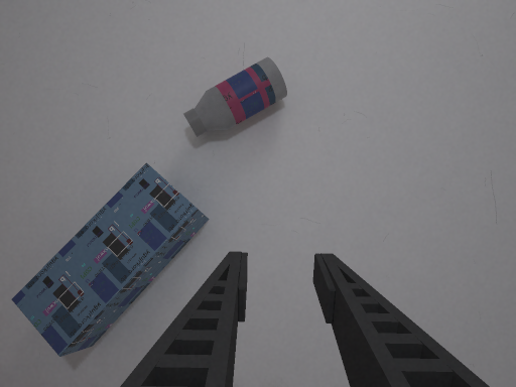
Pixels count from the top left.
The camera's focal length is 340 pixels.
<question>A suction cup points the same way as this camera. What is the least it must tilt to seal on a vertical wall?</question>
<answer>75 degrees</answer>
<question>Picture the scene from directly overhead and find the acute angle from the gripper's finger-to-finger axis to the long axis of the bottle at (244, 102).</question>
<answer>31 degrees</answer>
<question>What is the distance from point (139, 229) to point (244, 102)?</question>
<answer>17 cm</answer>
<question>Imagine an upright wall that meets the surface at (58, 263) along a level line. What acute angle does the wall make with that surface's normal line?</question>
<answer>0 degrees</answer>
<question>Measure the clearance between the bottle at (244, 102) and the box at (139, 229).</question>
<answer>6 cm</answer>
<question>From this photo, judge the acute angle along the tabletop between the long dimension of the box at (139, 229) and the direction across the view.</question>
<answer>48 degrees</answer>
